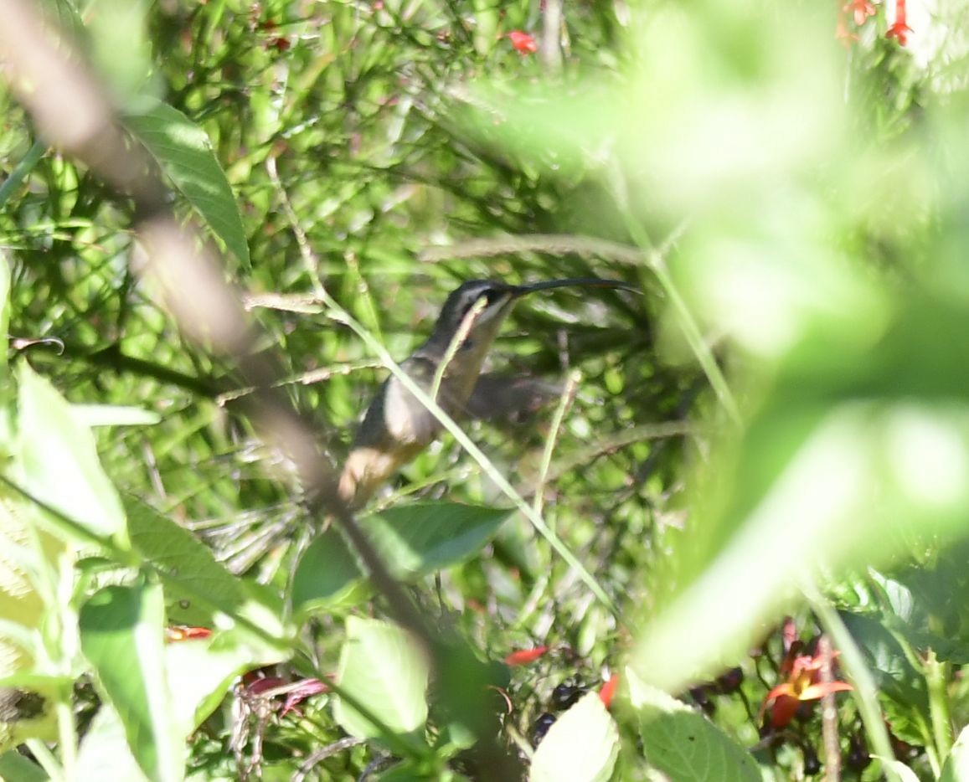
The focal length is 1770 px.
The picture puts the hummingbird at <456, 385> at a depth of 521 mm.
